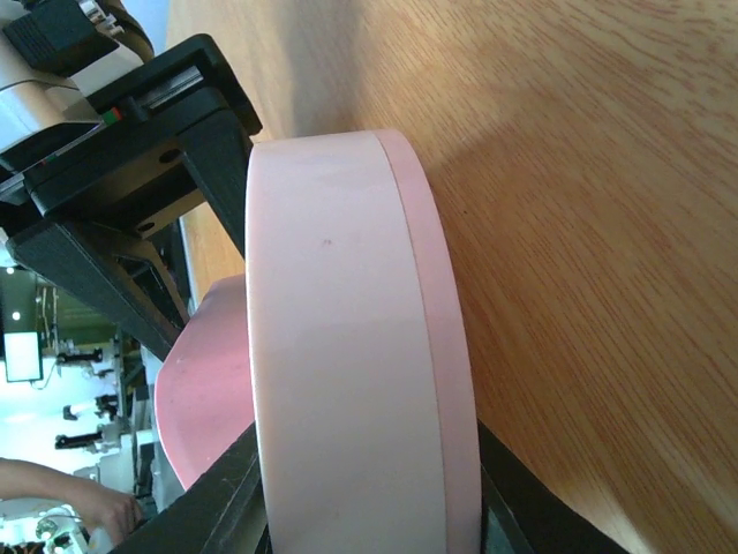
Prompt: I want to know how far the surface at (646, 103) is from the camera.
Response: About 77 millimeters.

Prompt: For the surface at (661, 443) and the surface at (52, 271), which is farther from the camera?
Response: The surface at (52, 271).

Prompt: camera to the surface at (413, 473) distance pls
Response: About 59 millimeters.

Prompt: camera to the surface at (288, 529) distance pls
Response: About 61 millimeters.

